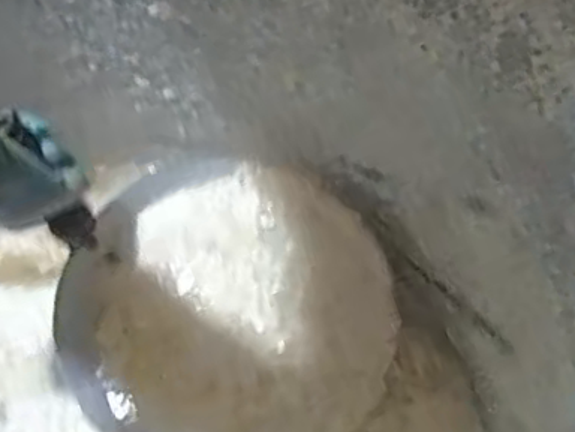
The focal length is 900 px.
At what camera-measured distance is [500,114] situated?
2.060 feet

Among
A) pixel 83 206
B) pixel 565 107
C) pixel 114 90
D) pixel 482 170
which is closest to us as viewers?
pixel 565 107

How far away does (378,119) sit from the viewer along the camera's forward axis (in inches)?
31.76

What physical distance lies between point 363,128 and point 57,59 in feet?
1.033

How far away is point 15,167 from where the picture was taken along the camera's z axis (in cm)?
75.3

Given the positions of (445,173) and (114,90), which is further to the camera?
(114,90)

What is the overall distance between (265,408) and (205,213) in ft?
0.646

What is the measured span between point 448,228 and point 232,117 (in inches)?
10.55

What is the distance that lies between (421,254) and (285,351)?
0.172 metres

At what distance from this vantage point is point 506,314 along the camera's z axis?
74.5 cm

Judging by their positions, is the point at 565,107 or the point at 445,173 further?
the point at 445,173

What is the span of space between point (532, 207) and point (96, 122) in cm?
53.7

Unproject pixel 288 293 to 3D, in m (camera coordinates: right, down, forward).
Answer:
(0.001, 0.074, 0.867)

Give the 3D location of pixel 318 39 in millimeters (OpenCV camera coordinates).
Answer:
(27, -152, 789)

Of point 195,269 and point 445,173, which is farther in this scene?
point 195,269

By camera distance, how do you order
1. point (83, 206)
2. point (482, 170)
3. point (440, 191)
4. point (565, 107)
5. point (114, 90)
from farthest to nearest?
point (114, 90), point (83, 206), point (440, 191), point (482, 170), point (565, 107)

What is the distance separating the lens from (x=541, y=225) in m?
0.625

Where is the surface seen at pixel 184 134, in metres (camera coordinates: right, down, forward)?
(-0.110, -0.088, 0.997)

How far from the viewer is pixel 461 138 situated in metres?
0.700

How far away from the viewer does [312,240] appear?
34.77 inches

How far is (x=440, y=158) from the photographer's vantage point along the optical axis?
0.749 meters

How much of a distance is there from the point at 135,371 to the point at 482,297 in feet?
1.068

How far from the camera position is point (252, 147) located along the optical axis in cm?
97.2
